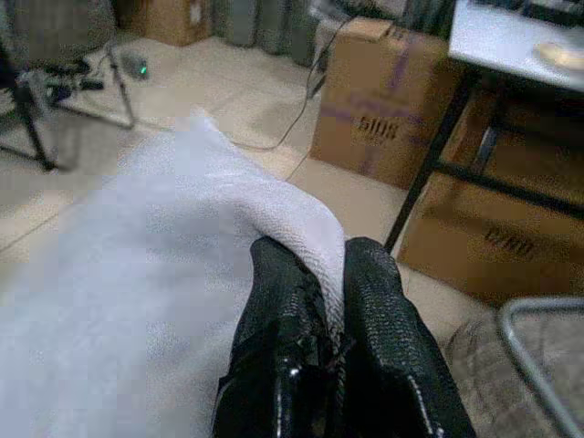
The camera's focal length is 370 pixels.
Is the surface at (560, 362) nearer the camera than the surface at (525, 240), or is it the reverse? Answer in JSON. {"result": "surface at (560, 362)"}
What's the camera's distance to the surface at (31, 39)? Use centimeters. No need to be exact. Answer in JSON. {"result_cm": 97}
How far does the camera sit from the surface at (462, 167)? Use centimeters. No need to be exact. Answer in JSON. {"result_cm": 79}
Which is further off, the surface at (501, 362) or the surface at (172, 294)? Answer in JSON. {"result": "surface at (501, 362)"}
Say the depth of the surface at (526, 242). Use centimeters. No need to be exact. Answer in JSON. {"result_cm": 90}
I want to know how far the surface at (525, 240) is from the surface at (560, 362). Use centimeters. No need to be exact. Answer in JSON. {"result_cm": 45}
